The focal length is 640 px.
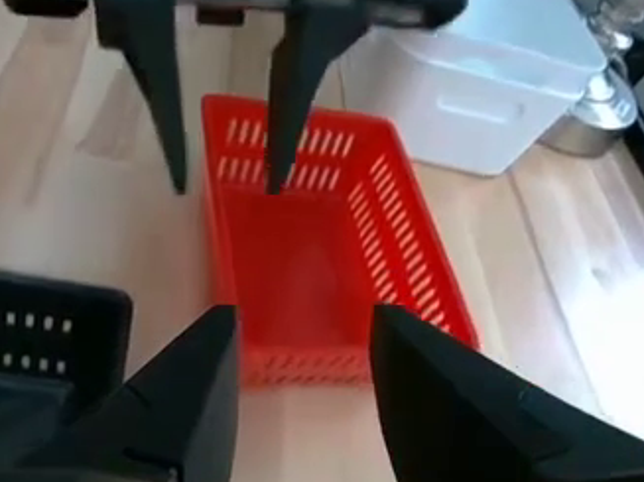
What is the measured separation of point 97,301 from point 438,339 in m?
0.159

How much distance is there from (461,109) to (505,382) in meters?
0.343

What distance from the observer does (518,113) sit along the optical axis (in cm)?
40.7

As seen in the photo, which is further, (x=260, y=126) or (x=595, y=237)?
(x=595, y=237)

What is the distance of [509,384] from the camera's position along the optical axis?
78mm

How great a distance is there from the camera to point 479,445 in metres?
0.069

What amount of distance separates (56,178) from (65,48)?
11.3 centimetres

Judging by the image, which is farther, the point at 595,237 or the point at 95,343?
the point at 595,237

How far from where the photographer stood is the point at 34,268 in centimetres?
28.6

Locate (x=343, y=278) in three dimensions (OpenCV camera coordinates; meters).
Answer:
(0.011, 0.020, 0.352)

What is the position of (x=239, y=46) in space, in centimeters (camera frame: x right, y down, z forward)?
(-6.0, -14.0, 45.8)

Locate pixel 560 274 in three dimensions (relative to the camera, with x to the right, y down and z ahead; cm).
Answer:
(14.8, 2.1, 42.1)

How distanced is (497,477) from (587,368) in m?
0.338

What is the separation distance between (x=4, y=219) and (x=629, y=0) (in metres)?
0.434

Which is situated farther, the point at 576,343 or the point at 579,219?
the point at 579,219

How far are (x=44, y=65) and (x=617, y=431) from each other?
1.266 feet

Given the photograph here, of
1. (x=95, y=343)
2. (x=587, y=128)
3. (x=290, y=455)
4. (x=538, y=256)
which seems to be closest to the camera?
(x=95, y=343)

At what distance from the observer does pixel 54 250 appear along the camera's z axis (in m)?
0.296

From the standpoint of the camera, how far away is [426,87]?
389 millimetres

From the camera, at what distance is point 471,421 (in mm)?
71

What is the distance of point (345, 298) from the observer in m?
0.345

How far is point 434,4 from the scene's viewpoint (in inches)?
9.35

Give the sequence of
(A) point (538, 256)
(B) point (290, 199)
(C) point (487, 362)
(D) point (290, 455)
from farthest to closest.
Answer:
(A) point (538, 256)
(B) point (290, 199)
(D) point (290, 455)
(C) point (487, 362)
